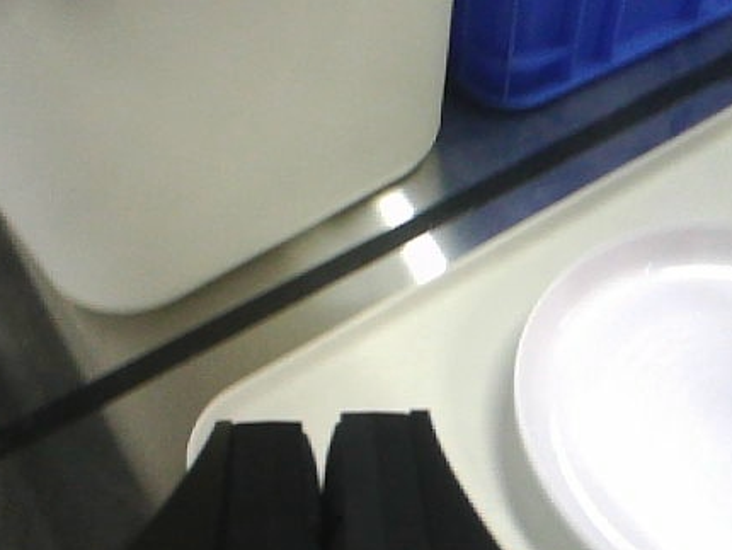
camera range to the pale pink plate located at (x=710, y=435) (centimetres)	34.7
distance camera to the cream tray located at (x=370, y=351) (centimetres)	38.0
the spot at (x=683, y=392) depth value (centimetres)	35.8
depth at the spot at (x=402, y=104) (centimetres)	40.3
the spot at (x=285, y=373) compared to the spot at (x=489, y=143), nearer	spot at (x=285, y=373)
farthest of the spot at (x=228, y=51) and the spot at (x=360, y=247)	spot at (x=360, y=247)
